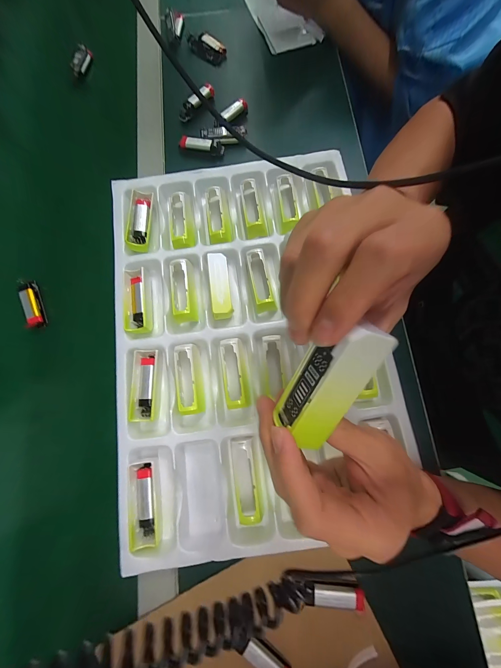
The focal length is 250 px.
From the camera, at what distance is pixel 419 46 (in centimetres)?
34.0

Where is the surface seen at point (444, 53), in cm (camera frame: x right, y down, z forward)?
(26.0, -37.7, 33.3)

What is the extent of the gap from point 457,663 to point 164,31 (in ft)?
3.056

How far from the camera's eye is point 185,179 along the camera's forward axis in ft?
1.112

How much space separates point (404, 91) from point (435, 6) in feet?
0.280

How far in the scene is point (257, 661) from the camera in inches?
9.09

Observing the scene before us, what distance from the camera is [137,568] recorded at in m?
0.245

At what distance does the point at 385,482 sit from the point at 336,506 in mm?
40

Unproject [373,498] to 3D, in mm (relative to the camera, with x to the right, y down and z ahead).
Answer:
(66, 89, 134)

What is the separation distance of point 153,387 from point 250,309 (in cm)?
15.0

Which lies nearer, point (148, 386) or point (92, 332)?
point (148, 386)

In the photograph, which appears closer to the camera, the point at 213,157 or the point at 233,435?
the point at 233,435

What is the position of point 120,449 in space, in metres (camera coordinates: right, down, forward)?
(-0.140, 0.124, 0.267)

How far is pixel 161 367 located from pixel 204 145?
0.324 meters

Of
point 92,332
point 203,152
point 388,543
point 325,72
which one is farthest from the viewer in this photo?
point 92,332

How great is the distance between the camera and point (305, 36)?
0.413 m

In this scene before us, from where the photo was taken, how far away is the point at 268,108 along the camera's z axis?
0.464 metres

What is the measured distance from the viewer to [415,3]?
0.324 metres

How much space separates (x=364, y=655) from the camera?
239mm

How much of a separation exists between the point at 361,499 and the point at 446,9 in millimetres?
556

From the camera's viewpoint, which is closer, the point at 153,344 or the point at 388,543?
the point at 388,543

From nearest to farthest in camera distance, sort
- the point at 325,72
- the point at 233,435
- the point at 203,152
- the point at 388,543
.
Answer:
the point at 388,543
the point at 233,435
the point at 203,152
the point at 325,72

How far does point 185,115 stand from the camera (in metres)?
0.377
